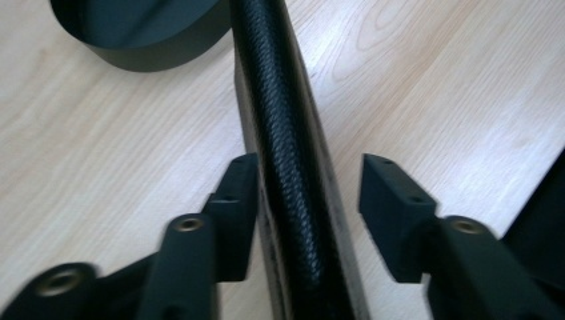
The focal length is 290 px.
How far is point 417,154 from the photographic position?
0.19 m

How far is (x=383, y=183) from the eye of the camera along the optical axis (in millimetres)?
85

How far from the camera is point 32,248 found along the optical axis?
0.21 metres

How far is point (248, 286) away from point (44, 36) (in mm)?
277

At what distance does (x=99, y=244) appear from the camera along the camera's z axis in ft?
0.66

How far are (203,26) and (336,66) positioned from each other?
10.0 centimetres

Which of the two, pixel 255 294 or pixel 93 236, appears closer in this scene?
pixel 255 294

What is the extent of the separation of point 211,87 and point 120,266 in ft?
0.46

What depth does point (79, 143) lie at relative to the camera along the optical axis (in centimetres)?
22.4

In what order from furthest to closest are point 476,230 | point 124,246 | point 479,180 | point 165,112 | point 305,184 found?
point 165,112 > point 124,246 > point 479,180 > point 305,184 > point 476,230

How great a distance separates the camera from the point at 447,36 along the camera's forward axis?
0.20m

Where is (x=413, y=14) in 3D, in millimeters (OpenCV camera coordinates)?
(96, -107, 210)

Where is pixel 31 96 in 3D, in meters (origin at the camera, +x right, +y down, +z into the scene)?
(-0.210, -0.053, 0.240)

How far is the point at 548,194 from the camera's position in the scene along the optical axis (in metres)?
0.17

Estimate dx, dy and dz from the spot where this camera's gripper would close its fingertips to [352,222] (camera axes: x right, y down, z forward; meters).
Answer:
(0.034, 0.031, 0.069)

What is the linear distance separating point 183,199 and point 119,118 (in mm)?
87

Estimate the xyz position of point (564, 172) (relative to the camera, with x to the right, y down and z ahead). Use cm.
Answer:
(16.9, 0.7, 17.3)

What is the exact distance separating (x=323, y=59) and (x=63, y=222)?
224mm

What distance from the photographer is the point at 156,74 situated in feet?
0.75

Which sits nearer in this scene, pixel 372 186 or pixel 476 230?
pixel 476 230

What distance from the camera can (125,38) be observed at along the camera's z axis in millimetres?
241

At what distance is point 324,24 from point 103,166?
0.20m

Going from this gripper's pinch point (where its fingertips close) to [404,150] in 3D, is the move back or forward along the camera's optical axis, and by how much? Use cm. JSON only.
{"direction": "forward", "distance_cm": 7.5}

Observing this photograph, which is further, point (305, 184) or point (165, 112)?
point (165, 112)

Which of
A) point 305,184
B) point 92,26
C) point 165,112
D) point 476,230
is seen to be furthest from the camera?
point 92,26

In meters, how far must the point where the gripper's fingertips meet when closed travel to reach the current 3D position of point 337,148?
0.09

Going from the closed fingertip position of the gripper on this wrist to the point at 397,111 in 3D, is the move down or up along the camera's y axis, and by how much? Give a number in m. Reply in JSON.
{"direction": "up", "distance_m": 0.041}
